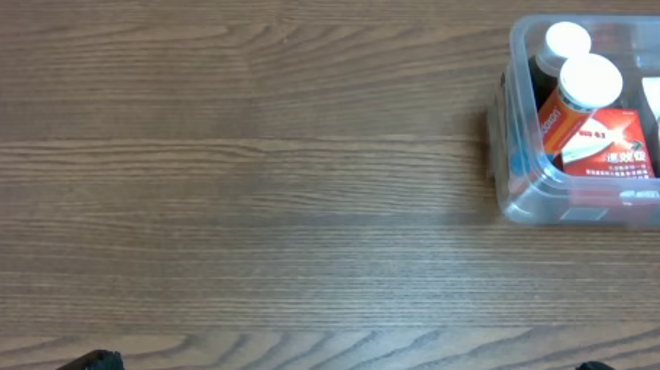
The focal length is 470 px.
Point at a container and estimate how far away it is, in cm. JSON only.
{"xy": [654, 45], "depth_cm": 34.9}
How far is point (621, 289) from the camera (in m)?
0.359
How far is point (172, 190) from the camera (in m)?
0.377
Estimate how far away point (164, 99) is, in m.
0.407
